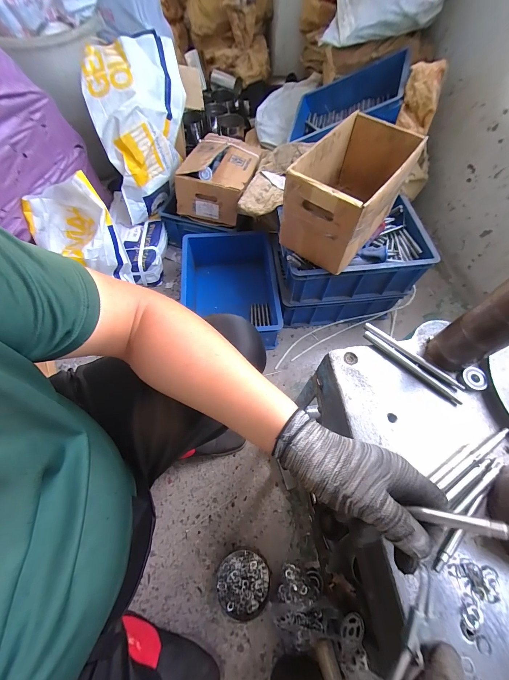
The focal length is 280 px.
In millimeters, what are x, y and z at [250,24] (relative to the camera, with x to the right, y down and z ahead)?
(-19, -1408, 1248)

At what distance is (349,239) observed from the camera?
24.04 inches

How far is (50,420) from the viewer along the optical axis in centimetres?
26.5

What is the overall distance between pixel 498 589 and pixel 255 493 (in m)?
0.521

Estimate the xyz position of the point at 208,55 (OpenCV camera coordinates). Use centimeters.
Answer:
(-23.4, -143.5, 141.2)

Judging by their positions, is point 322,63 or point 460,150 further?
point 322,63

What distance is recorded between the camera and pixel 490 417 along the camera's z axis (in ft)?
1.304

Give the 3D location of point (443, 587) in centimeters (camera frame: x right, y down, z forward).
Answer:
(21.4, 27.8, 31.5)

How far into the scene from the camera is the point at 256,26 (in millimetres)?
1271

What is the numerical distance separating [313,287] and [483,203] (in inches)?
28.16

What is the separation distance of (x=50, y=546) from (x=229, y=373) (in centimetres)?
22.9

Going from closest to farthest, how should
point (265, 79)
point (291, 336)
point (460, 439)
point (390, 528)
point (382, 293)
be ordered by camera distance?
1. point (390, 528)
2. point (460, 439)
3. point (382, 293)
4. point (291, 336)
5. point (265, 79)

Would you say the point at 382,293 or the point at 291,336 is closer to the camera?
the point at 382,293

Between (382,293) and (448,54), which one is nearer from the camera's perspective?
(382,293)

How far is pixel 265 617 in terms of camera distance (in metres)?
0.627

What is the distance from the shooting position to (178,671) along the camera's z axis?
0.564 meters

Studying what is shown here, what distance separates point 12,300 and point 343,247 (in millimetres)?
594

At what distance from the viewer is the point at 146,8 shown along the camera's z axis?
1.001 meters

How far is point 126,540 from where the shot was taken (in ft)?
1.075

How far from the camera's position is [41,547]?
258 mm

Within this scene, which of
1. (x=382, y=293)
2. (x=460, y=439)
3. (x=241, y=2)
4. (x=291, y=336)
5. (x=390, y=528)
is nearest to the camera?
(x=390, y=528)

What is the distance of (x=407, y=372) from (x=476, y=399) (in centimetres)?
9.8

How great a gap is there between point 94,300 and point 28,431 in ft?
0.435
